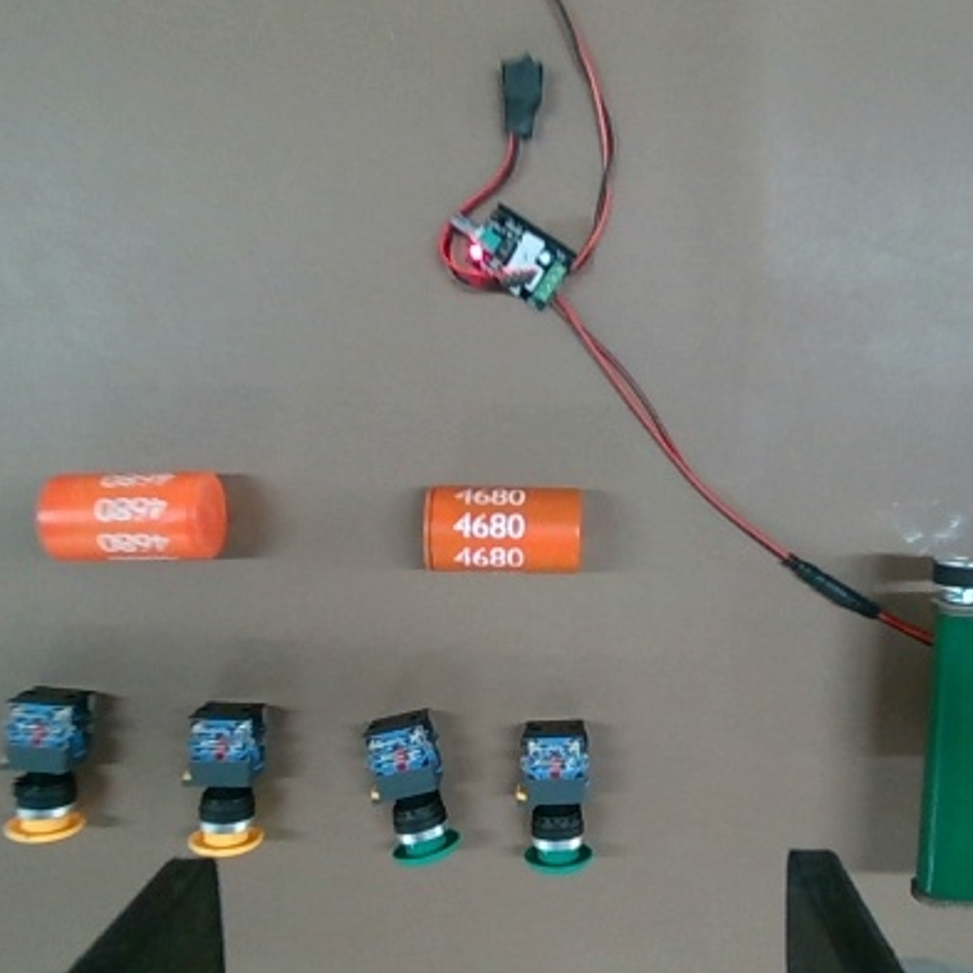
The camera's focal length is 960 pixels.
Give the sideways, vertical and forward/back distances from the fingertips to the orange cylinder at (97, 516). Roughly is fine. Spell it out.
Left two hundred twenty-six millimetres, up thirty-three millimetres and forward three hundred seventeen millimetres
